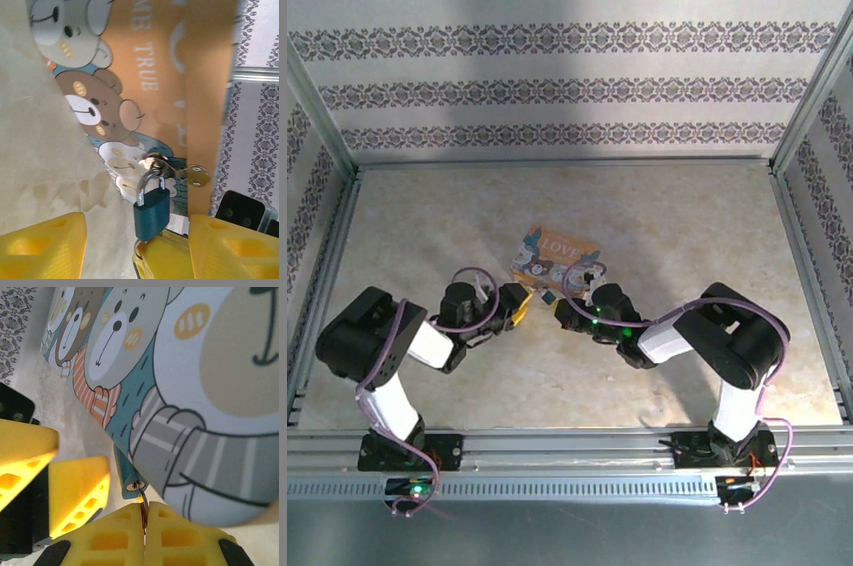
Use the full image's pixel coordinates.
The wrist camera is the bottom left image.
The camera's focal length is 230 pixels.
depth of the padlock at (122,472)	4 in
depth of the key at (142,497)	4 in
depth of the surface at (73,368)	4 in
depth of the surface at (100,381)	3 in
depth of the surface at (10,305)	23 in
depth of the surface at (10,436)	4 in
